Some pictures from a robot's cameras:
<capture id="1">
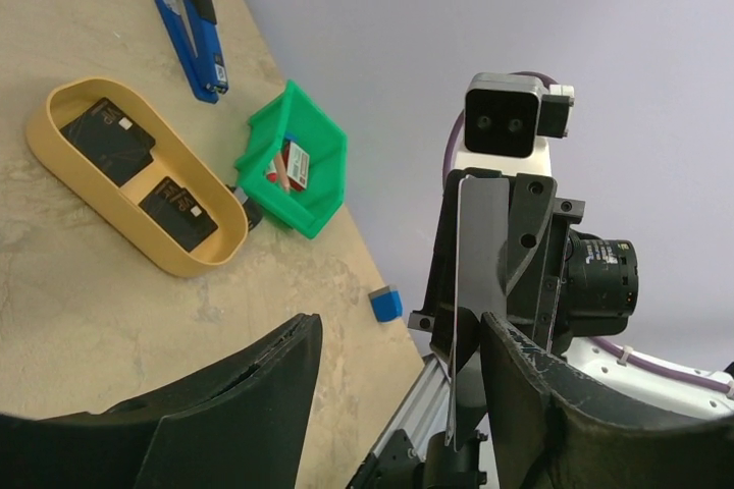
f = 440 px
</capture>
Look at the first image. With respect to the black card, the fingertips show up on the right side of the frame.
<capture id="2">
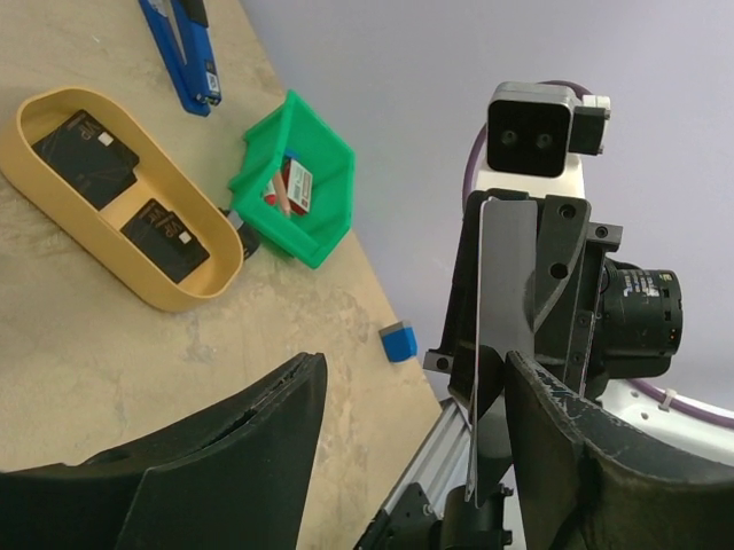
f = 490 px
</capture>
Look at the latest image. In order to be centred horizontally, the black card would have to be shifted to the right.
